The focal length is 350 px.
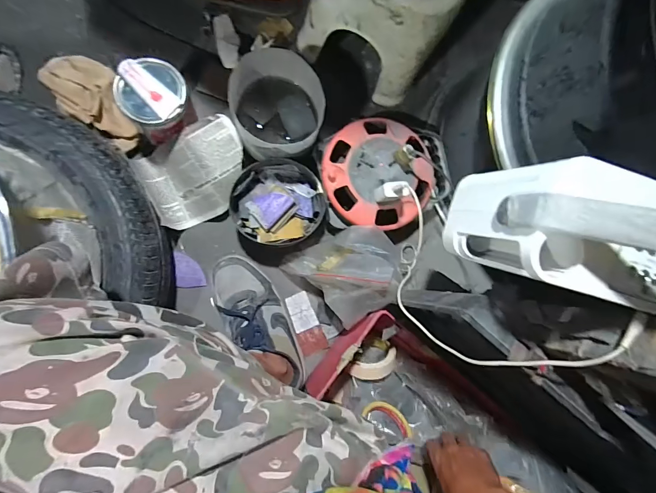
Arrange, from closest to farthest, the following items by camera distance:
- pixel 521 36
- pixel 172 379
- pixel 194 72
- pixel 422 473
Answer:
pixel 172 379
pixel 521 36
pixel 422 473
pixel 194 72

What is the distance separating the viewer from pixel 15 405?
0.23m

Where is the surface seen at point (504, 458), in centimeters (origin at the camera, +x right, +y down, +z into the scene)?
(28.5, 34.0, 57.6)

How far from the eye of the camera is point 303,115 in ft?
2.07

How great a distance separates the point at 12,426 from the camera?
22.5cm

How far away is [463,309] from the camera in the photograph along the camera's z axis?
0.37 meters

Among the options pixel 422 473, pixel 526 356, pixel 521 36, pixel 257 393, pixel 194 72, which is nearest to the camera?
pixel 257 393

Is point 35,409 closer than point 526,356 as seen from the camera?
Yes

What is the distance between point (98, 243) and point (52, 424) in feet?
1.10

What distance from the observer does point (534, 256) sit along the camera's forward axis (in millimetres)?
267

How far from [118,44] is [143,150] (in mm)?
221

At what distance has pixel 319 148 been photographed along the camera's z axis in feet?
2.17

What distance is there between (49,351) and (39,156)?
0.39 meters

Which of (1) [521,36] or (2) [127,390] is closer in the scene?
(2) [127,390]

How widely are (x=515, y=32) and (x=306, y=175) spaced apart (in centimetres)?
38.1

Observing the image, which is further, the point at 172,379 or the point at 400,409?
the point at 400,409

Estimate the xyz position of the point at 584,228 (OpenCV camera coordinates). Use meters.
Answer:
(0.174, -0.012, 0.242)

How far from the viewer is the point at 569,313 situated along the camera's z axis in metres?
0.37

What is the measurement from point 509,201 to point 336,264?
364 millimetres

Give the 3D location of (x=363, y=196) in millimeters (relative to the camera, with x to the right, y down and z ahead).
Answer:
(62, -88, 621)

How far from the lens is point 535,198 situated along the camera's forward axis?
26.8 centimetres

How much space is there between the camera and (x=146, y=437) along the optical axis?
0.822 feet

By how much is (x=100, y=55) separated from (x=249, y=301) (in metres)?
0.56
